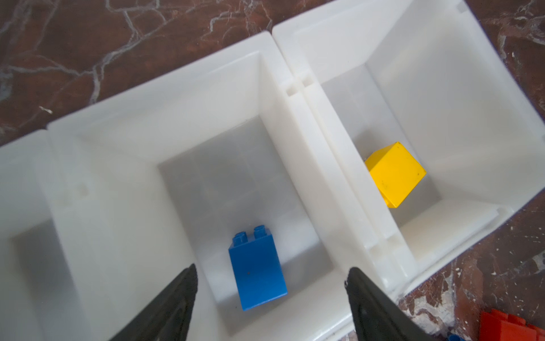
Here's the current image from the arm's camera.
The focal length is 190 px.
Prompt: Locate a blue brick and estimate the distance from the camera (centimeters).
Response: (255,274), 12.9 cm

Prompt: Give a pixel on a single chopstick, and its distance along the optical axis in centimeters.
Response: no single chopstick in this image

